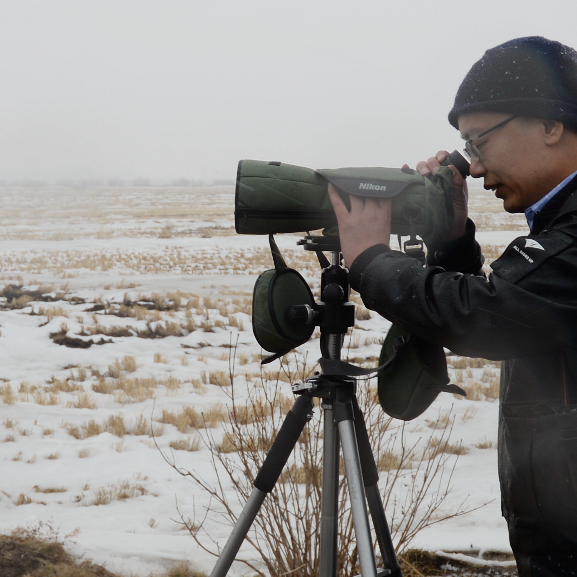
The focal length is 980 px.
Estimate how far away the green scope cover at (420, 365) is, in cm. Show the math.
Opposite edges: (390, 326), (429, 405)
Real size: about 20.1 cm
Size in pixels = sqrt((429 - 390)^2 + (405 - 326)^2) = 88 px
Depth = focal length * real size / size in pixels = 980 * 20.1 / 88 = 223.8 cm
